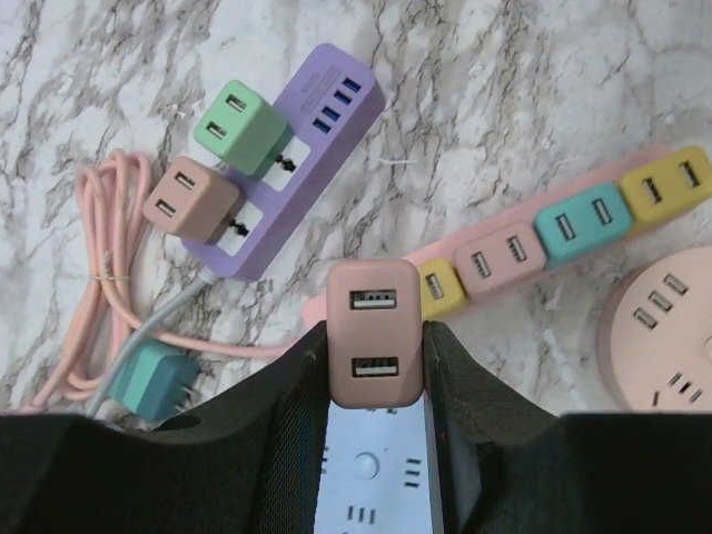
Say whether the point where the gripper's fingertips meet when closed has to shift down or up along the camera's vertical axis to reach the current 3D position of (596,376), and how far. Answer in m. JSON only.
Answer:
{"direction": "down", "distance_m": 0.044}

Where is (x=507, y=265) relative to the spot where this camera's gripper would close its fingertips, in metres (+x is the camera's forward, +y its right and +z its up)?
(0.069, 0.063, 0.021)

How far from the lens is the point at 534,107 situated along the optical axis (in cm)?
29.7

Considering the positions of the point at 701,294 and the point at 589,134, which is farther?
the point at 589,134

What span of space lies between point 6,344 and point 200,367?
0.160 metres

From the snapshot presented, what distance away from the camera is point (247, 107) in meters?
0.263

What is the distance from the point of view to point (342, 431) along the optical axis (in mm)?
274

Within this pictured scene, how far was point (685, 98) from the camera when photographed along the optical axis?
273 mm

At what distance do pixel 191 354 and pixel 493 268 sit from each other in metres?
0.218

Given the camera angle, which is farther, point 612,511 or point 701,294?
point 701,294

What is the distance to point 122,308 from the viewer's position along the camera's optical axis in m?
0.332

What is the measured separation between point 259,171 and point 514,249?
6.37 inches

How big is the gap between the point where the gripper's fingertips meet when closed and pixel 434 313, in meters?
0.082

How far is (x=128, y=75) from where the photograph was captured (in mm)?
382

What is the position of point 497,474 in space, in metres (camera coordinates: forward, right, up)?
(0.051, 0.016, -0.023)

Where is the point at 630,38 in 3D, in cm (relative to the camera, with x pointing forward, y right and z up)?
(28.6, 17.2, 14.4)

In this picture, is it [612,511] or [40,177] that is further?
[40,177]

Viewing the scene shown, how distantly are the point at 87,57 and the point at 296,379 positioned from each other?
1.318 feet

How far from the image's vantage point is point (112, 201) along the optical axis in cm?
34.4

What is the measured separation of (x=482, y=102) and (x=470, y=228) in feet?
0.306

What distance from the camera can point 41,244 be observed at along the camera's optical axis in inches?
15.06

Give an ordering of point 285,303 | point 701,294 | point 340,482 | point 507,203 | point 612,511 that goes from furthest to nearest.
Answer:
point 285,303 > point 507,203 > point 340,482 > point 701,294 > point 612,511

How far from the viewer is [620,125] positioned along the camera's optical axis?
0.281 meters

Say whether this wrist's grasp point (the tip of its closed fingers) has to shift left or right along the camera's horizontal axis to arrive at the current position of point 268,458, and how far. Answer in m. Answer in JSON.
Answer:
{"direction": "left", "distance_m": 0.020}

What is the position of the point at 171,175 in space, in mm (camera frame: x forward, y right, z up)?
(269, -98, 49)

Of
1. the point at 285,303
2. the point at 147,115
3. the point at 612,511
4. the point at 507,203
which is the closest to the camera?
the point at 612,511

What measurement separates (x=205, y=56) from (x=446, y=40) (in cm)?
17.7
